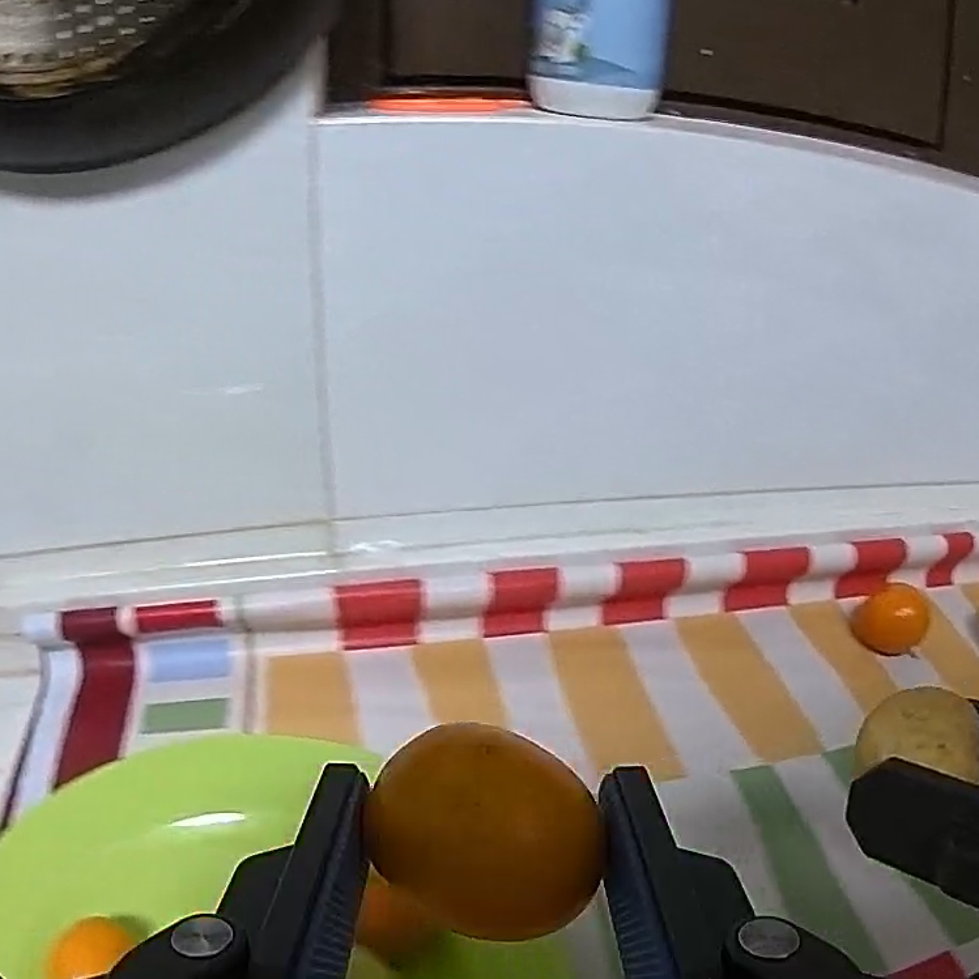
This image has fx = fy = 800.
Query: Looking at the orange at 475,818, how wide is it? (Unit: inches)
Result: around 1.4 in
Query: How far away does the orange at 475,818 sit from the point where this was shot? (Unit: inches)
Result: around 4.2 in
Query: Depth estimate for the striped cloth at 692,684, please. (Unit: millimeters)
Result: around 381 mm
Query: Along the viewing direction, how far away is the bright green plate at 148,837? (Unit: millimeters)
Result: around 280 mm
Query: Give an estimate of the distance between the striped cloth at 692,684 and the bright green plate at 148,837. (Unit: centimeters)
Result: around 25.7 cm
